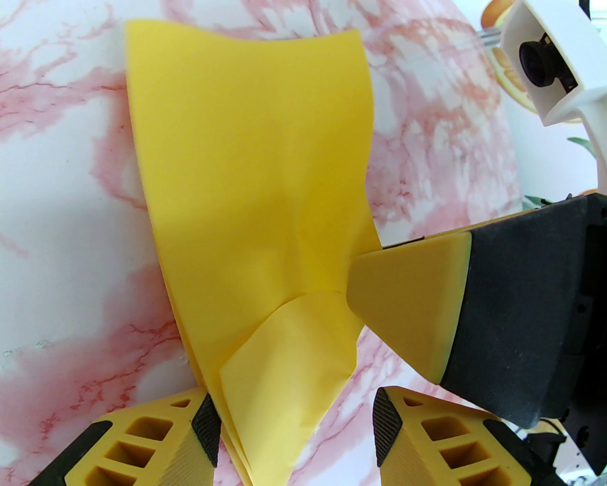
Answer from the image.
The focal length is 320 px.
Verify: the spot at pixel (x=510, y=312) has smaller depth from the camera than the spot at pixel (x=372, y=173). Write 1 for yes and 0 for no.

1

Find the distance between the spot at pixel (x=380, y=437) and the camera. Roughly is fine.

3 inches.

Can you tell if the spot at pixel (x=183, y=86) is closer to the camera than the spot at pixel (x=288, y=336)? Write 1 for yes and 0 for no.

1

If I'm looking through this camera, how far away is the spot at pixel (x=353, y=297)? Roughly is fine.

4 inches.

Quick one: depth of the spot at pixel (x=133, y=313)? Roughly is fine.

3 inches.

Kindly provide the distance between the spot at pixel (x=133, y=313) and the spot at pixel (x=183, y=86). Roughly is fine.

3 inches.

